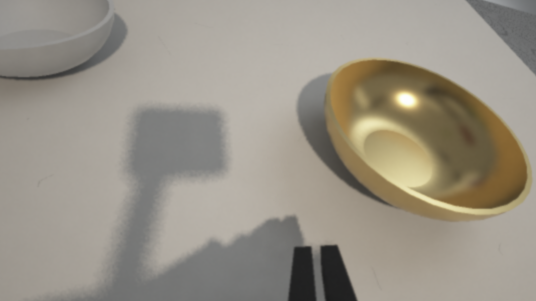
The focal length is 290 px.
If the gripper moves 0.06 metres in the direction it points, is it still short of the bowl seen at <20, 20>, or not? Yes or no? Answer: Yes.
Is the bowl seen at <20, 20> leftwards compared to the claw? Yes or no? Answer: Yes.
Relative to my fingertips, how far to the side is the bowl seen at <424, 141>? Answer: 3.8 inches to the right.
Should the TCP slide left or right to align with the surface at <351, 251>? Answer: Right.
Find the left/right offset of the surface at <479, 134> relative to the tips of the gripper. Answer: 5.2 inches to the right.
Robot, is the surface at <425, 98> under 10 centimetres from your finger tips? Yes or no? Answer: No.
